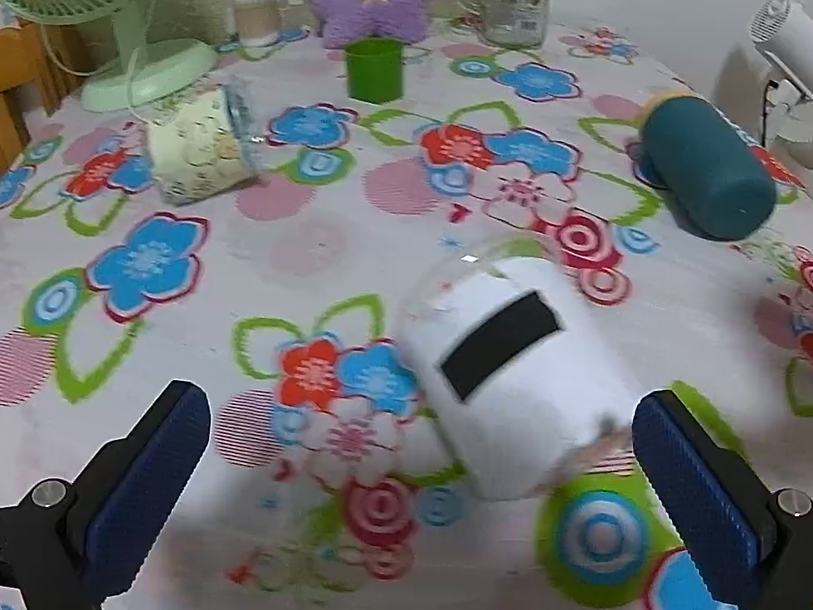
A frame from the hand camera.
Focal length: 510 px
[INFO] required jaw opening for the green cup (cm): 4.7
